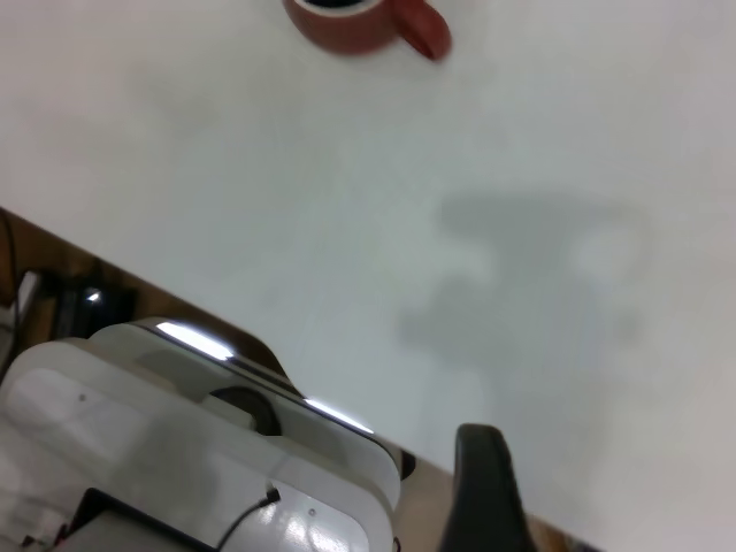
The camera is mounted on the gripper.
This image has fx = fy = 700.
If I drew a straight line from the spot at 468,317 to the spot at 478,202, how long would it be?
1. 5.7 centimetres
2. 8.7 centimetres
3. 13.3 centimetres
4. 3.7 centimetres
2.
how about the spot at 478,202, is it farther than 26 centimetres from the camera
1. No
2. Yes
2.
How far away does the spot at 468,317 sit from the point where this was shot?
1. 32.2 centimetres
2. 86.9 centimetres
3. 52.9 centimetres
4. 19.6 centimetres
3.
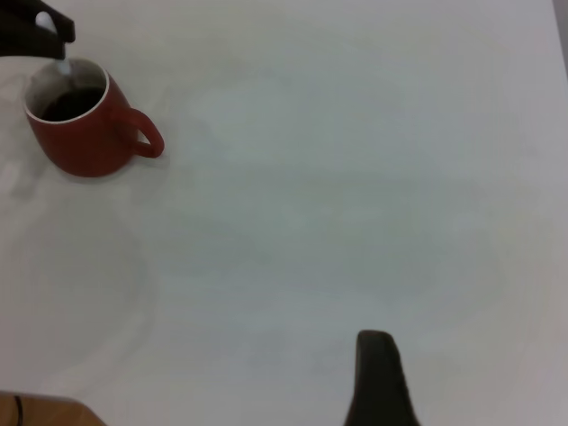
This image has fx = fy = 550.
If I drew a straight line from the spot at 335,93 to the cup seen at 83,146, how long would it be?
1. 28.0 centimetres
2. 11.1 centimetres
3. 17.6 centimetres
1.
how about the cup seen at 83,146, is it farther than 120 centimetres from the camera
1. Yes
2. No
2.
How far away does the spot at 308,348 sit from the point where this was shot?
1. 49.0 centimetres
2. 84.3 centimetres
1.
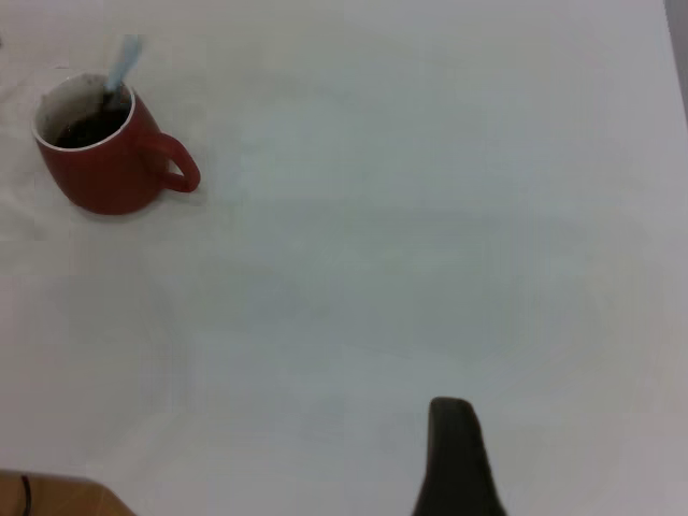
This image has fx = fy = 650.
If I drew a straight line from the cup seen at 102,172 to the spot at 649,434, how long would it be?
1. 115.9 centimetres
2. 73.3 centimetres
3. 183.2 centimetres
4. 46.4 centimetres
4.
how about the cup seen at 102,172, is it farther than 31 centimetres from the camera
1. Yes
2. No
1.
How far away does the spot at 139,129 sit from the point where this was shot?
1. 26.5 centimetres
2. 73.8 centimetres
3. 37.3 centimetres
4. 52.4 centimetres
4.
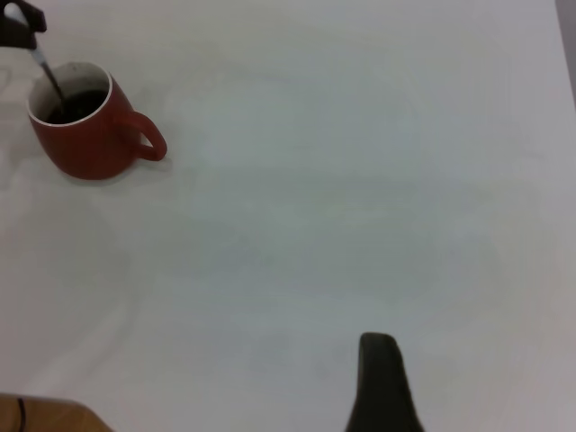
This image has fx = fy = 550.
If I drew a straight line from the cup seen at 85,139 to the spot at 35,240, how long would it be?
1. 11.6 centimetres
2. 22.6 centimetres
1.
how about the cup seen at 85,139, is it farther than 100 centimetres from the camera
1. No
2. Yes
1.
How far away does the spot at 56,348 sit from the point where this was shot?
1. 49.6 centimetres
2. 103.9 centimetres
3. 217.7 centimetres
1.
